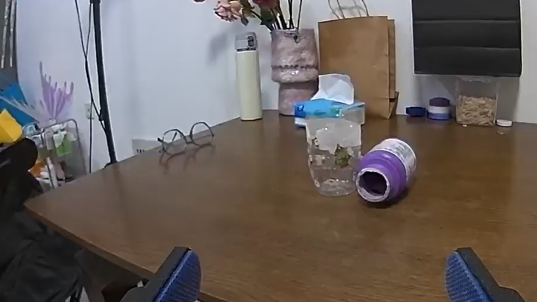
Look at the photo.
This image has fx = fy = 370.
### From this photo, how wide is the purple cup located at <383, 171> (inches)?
2.8 in

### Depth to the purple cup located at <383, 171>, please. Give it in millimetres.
413 mm

